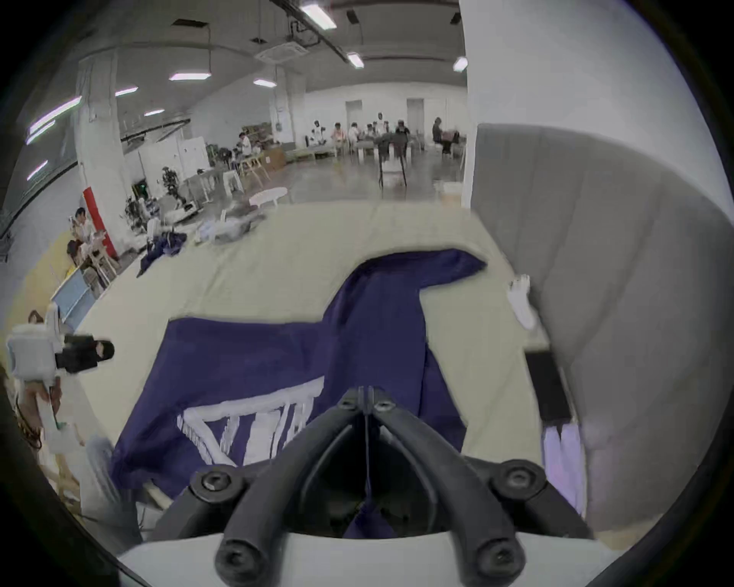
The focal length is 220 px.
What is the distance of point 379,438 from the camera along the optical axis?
76 mm

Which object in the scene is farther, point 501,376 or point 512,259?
point 512,259

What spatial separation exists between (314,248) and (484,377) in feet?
1.790

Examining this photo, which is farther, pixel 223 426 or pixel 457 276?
pixel 457 276

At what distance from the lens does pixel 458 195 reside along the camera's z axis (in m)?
2.455

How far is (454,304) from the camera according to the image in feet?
1.412

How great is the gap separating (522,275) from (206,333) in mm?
754

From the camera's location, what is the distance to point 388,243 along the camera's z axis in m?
0.624

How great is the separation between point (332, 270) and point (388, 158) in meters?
2.728

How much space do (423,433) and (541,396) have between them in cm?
34.6

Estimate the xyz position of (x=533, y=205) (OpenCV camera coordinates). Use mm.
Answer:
(374, -199, 368)

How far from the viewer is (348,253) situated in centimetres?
59.5

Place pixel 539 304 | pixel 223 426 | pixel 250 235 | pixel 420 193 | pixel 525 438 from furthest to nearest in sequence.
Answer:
pixel 420 193, pixel 250 235, pixel 539 304, pixel 223 426, pixel 525 438

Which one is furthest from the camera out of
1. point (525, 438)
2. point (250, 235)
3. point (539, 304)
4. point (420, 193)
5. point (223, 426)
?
point (420, 193)

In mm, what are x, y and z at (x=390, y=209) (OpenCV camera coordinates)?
(97, -347, 842)

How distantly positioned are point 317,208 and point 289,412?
2.813ft

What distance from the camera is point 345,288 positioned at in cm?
45.7

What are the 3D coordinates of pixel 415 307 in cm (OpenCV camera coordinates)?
(9.7, 2.6, 42.4)

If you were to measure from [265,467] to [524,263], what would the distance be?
22.67 inches

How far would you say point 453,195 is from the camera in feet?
8.111

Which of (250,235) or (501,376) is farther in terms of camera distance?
(250,235)

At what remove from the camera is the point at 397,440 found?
0.066m

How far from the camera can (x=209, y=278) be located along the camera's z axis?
56.1cm
